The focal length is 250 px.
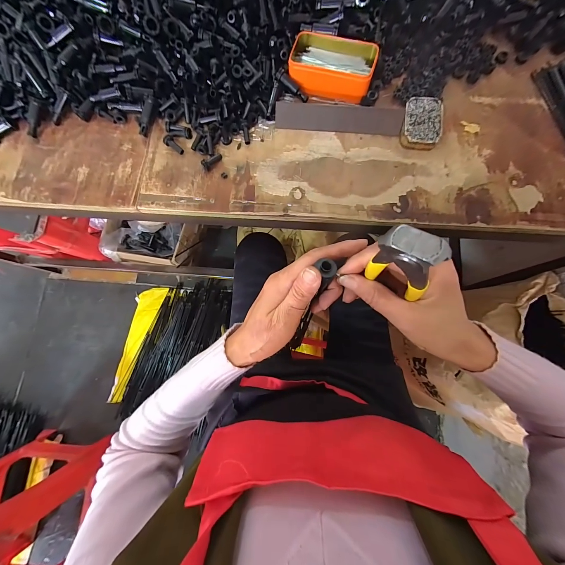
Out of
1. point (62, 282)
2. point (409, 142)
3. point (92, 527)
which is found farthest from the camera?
point (62, 282)

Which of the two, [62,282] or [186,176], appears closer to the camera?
[186,176]

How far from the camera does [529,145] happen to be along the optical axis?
0.402 meters

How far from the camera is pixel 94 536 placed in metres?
0.215

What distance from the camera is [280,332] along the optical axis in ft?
0.733

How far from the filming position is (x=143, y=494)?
0.254m

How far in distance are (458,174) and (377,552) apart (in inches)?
19.16

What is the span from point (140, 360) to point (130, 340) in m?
0.114

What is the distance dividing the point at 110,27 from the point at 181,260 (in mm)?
670

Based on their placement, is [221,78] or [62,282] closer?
[221,78]

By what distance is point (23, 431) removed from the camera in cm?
99.5

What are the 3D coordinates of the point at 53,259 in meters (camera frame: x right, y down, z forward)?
(-0.944, -0.093, 1.027)

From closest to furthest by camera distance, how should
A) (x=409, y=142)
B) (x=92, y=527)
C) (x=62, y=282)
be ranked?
(x=92, y=527) → (x=409, y=142) → (x=62, y=282)

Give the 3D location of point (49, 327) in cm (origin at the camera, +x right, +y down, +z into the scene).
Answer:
(-103.7, 20.1, 111.0)

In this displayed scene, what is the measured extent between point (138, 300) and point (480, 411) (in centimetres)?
123.1

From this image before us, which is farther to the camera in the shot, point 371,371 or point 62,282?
point 62,282

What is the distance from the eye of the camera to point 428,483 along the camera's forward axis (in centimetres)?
18.8

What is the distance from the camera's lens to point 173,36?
42.3 cm

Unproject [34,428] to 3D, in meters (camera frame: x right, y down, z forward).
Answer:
(-0.996, 0.589, 1.004)

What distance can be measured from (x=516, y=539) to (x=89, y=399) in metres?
1.375

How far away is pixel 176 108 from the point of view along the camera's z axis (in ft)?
1.459

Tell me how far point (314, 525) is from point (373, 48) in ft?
2.049

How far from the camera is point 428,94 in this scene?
423mm
